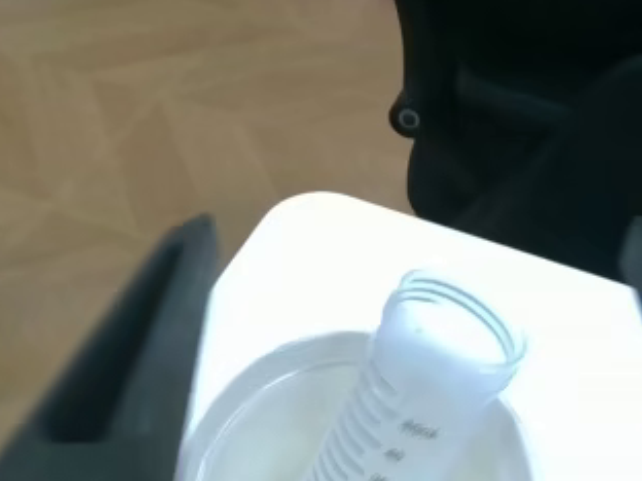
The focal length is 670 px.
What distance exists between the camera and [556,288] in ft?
0.904

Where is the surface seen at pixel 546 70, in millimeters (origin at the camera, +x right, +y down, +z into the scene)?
(170, -127, 492)

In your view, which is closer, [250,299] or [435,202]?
[250,299]

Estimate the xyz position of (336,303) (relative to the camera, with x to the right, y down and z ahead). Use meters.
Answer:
(0.007, 0.026, 0.277)

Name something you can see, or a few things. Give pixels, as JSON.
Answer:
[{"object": "empty clear graduated tube", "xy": [391, 442]}]

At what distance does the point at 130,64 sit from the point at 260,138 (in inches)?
16.54

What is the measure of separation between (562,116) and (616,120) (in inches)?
1.62

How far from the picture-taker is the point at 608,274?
492mm

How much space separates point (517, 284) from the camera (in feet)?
0.910

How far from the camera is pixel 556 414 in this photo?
0.776ft

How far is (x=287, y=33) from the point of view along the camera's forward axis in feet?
5.624

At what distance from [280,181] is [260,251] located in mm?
1071

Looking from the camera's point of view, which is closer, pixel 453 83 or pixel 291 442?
pixel 291 442

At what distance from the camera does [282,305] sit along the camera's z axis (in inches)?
10.79

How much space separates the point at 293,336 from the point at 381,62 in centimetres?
146.0

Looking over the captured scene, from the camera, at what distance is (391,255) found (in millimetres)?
293

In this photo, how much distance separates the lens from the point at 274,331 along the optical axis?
0.265 m
